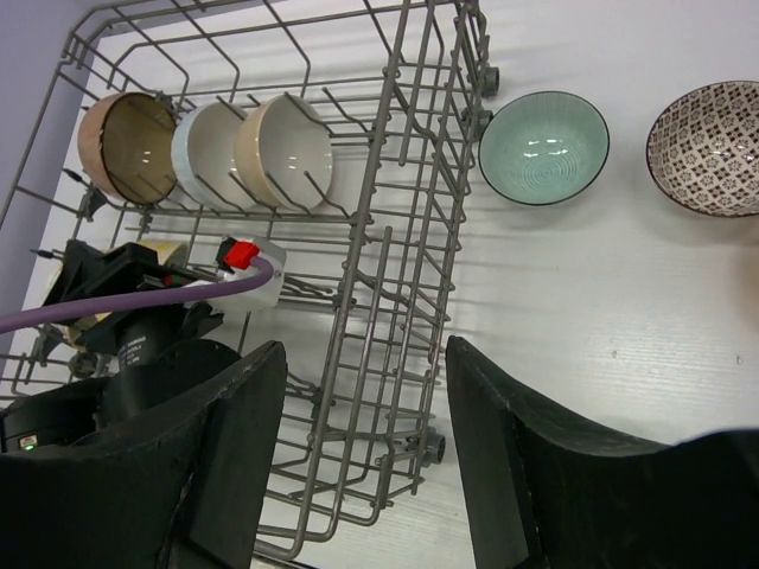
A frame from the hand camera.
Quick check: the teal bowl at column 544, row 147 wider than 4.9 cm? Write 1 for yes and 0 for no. 1
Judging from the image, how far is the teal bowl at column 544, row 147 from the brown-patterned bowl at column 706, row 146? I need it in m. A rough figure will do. ~0.13 m.
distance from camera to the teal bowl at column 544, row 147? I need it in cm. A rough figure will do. ~44 cm.
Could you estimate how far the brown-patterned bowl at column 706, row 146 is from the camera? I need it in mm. ~401 mm.
